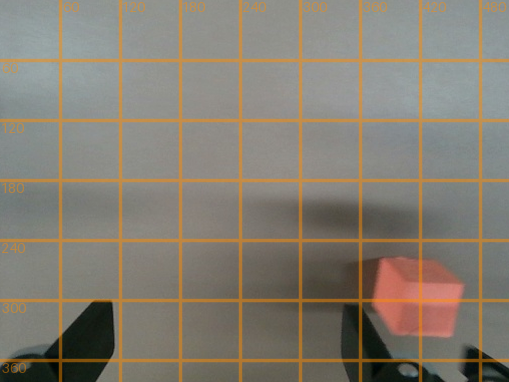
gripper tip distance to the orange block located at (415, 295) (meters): 0.28
